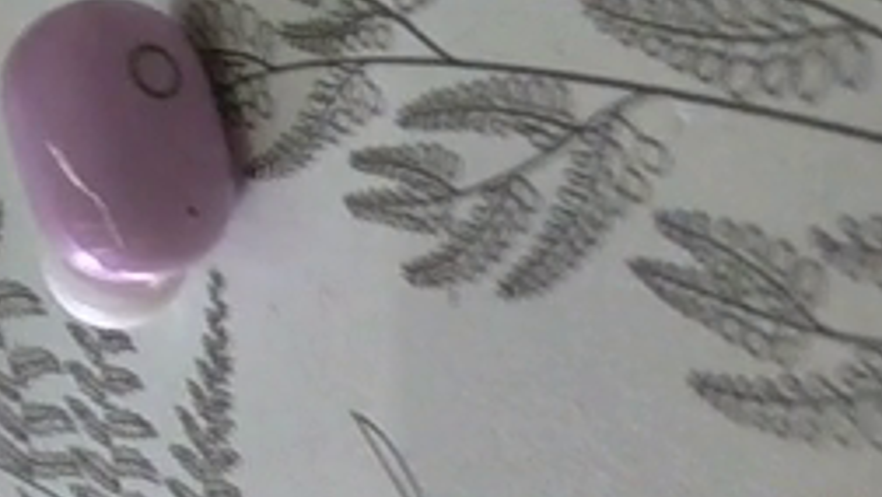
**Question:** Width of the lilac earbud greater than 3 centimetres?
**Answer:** Nope.

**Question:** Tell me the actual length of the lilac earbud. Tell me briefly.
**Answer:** About 2.4 centimetres.

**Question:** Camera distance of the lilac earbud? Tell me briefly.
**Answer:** Approximately 9.9 centimetres.

